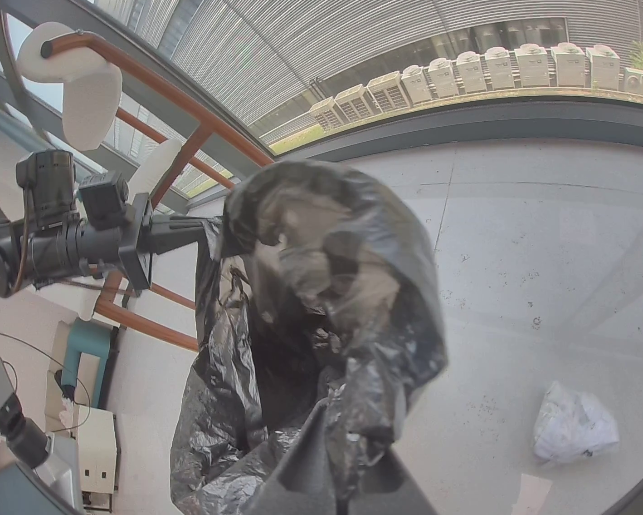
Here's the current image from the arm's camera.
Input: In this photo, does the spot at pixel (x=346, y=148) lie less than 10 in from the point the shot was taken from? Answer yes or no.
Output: no
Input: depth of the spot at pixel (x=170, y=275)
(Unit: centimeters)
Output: 160.7
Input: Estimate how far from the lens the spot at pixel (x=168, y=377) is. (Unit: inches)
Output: 36.4
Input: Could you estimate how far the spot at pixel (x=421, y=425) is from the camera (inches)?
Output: 11.6
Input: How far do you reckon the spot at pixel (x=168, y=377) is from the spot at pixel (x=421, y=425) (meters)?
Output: 1.125
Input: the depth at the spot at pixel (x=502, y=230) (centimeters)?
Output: 35.4
